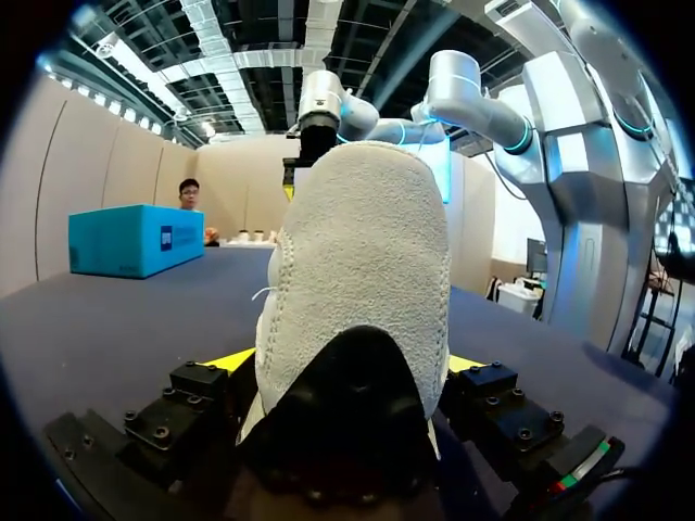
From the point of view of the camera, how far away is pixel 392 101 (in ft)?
15.004

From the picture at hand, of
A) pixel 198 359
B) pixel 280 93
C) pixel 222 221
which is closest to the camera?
pixel 198 359

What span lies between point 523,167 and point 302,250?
667 millimetres

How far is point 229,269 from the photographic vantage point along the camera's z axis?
472 mm

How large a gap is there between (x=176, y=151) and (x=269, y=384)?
3.066 meters

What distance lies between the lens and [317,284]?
65 millimetres

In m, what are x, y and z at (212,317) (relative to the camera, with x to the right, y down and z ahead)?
(-0.147, 0.057, 0.218)

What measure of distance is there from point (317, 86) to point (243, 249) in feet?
2.272

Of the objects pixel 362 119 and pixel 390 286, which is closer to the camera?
pixel 390 286

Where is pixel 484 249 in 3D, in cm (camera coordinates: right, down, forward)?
(183.2, -22.2, 262.2)

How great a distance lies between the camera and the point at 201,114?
4.167 m

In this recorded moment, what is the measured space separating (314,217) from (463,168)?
9.283ft

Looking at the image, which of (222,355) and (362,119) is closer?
(222,355)

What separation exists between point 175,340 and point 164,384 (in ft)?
0.218

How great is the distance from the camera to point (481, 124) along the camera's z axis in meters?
0.377

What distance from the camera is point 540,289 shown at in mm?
1702

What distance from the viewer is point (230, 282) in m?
0.371

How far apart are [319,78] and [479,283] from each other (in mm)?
3018

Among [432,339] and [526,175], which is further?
[526,175]

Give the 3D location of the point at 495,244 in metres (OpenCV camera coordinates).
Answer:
(2.061, -0.291, 2.663)

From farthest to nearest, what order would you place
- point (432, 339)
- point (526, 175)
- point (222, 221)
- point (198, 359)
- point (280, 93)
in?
point (280, 93)
point (222, 221)
point (526, 175)
point (198, 359)
point (432, 339)

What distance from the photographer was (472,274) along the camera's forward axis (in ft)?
8.581

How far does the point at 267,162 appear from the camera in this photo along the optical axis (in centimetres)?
220.4
